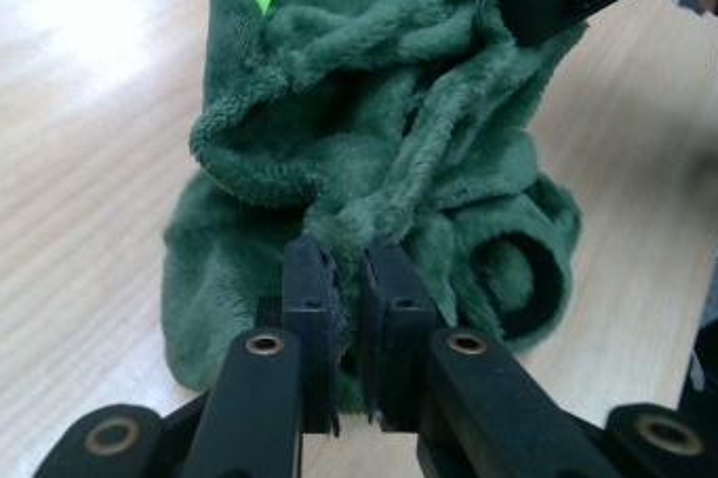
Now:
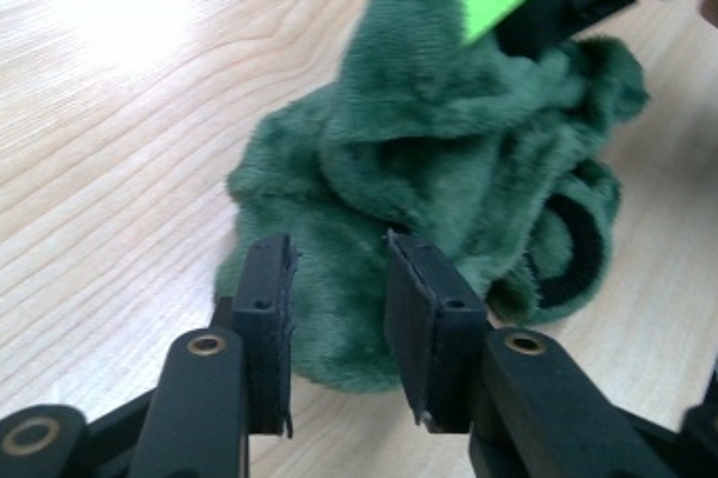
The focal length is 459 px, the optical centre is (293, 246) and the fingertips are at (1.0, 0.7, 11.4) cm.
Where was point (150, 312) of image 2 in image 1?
[120, 373]
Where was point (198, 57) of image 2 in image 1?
[162, 104]
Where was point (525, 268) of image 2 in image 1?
[485, 305]
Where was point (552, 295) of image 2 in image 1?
[515, 328]
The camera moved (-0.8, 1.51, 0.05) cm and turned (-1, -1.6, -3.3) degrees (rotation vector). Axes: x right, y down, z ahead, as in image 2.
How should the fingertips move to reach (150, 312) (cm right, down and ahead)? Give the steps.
Match in image 1: (120, 373)
Lens distortion: small
Corrected for the turn = (120, 373) rotated by (1, 1.6, 3.3) degrees = (129, 354)
Shift in y = 354 - 312 = 42 px
Pixels from centre = 354 - 246 = 108 px
Depth = (focal length · move down - pixels from centre · move ahead) / shift = (459 · 1.51 - 108 · 0.05) / 42 = (693.09 - 5.4) / 42 = 687.69 / 42 = 16.4 cm
Right of the camera = (x - centre x) · depth / focal length = (150 - 293) · 16.4 / 459 = -5.1 cm
Down from the camera = (y - centre y) · depth / focal length = (312 - 246) · 16.4 / 459 = 2.4 cm
From the fingertips = (right, down, depth) - fingertips = (-5.1, 2.4, 16.4) - (1.0, 0.7, 11.4) = (-6.1, 1.7, 5.0) cm
Would the fingertips close on that exact spot? no
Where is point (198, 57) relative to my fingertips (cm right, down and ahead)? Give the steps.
Match in image 1: (162, 104)
Lens distortion: small
Corrected for the turn = (162, 104) rotated by (1, 1.6, 3.3) degrees = (184, 89)
Shift in y = 89 - 57 = 32 px
Pixels from centre = 89 - 246 = -157 px
Depth = (focal length · move down - pixels from centre · move ahead) / shift = (459 · 1.51 - (-157) · 0.05) / 32 = (693.09 - (-7.85)) / 32 = 700.94 / 32 = 21.9 cm
Right of the camera = (x - centre x) · depth / focal length = (198 - 293) · 21.9 / 459 = -4.5 cm
Down from the camera = (y - centre y) · depth / focal length = (57 - 246) · 21.9 / 459 = -9.0 cm
From the fingertips = (right, down, depth) - fingertips = (-4.5, -9.0, 21.9) - (1.0, 0.7, 11.4) = (-5.5, -9.7, 10.5) cm
Would the fingertips close on that exact spot? no
